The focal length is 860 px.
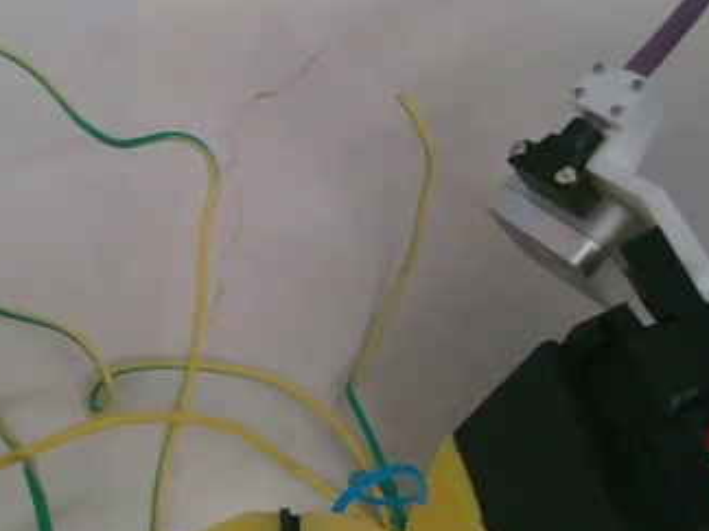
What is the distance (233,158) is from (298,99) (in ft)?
0.146

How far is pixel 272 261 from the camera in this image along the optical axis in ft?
1.019

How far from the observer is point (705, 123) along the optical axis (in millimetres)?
411

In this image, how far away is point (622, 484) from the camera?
20.1 cm

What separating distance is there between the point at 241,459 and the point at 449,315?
0.312 feet

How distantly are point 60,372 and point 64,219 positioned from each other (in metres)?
0.059

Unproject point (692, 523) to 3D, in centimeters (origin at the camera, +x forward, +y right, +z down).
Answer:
(18.4, 6.9, 5.3)

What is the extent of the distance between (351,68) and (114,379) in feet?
0.575

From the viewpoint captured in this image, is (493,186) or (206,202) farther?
(493,186)

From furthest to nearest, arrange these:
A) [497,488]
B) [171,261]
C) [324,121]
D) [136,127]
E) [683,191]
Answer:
1. [683,191]
2. [324,121]
3. [136,127]
4. [171,261]
5. [497,488]

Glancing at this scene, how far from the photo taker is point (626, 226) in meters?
0.238

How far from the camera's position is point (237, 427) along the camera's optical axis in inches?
10.73

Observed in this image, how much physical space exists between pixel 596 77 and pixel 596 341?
0.255ft

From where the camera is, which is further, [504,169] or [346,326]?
[504,169]

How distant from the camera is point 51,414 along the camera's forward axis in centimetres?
26.0

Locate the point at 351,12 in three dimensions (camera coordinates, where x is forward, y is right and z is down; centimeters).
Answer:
(39.2, -0.2, -11.6)

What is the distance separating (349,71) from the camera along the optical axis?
0.371 m

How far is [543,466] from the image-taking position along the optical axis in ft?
0.693

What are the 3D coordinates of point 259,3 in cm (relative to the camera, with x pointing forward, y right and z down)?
(38.0, -4.3, -11.8)

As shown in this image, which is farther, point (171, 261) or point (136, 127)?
point (136, 127)

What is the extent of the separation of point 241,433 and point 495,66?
0.215m

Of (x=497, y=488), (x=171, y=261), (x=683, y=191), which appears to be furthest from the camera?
(x=683, y=191)

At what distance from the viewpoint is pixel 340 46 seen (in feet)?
1.239
